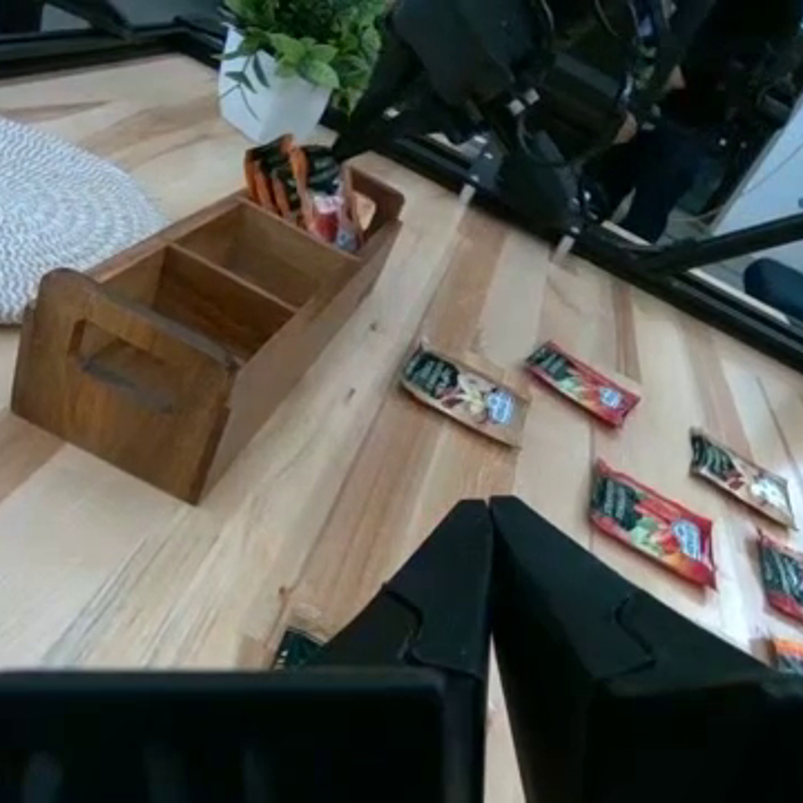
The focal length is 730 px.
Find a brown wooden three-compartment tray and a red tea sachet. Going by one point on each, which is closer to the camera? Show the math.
Brown wooden three-compartment tray: pixel (177, 335), depth: about 23.8 cm
Red tea sachet: pixel (636, 516), depth: about 38.8 cm
Comparison: 23.8 < 38.8
Closer: brown wooden three-compartment tray
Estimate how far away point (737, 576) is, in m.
0.393
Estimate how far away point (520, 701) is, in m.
0.083
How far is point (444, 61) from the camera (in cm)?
32.0
